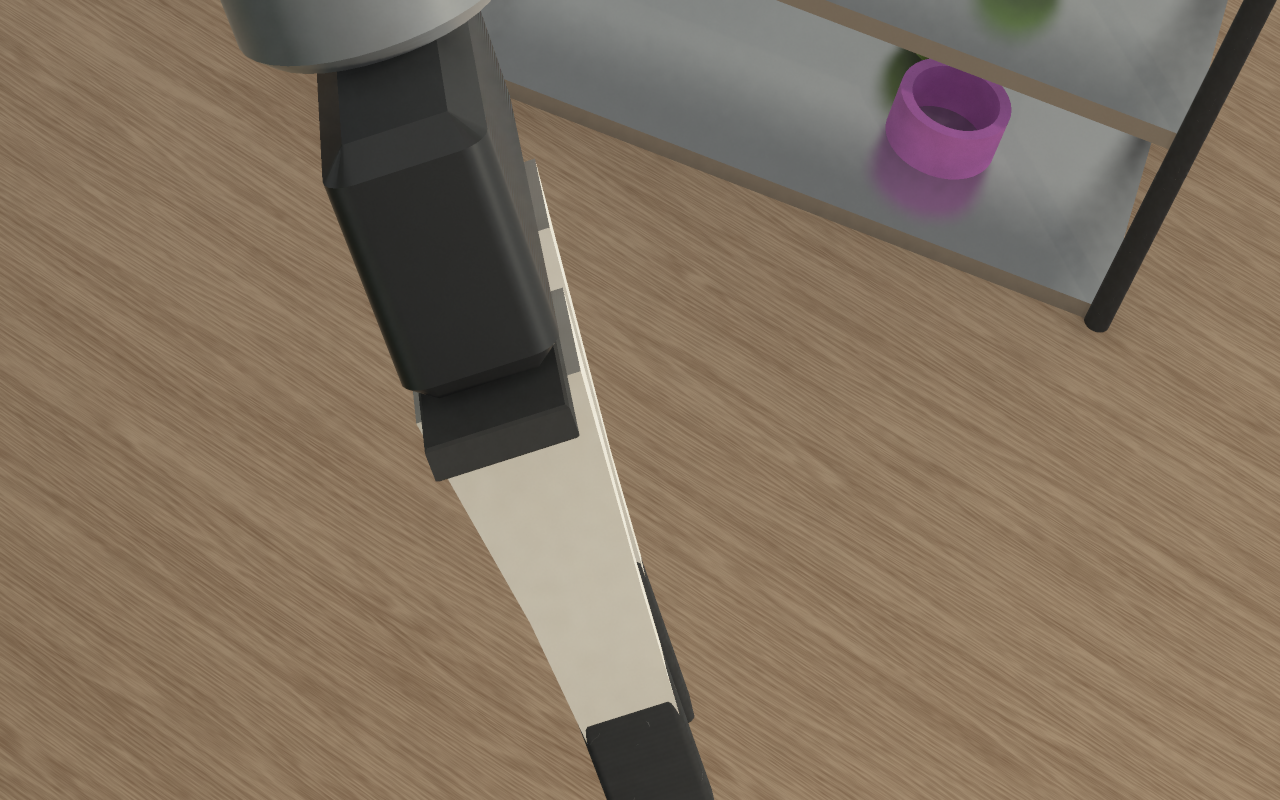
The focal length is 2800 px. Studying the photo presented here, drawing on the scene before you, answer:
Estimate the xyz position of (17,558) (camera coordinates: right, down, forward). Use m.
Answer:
(-0.430, 0.109, 1.933)

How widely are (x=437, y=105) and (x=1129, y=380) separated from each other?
1.906 m

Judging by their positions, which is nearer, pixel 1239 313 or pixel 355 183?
pixel 355 183

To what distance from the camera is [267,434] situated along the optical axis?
2045 mm

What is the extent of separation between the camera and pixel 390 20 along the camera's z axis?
0.417 metres

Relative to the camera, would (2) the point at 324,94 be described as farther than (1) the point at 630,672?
No

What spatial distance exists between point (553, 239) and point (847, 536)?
5.355 ft

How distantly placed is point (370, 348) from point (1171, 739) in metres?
0.661

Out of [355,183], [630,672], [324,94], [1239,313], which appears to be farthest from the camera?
[1239,313]

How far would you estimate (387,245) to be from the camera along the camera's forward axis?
0.404m

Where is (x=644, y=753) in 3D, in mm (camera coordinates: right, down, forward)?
(1, 62, 490)

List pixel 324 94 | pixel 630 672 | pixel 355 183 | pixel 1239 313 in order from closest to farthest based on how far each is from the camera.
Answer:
1. pixel 355 183
2. pixel 324 94
3. pixel 630 672
4. pixel 1239 313

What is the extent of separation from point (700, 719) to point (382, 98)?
1580 millimetres

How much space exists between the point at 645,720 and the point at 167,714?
1.437 metres

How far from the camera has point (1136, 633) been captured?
2096mm

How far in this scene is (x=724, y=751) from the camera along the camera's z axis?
76.88 inches

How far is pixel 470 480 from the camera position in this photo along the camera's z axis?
44.2cm

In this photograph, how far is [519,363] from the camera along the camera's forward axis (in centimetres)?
41.7

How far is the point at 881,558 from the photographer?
2091 mm

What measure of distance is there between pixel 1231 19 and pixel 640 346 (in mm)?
744

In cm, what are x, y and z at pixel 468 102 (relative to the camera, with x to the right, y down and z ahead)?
(-2.5, -4.3, 40.7)

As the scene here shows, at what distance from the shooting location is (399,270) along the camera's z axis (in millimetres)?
406
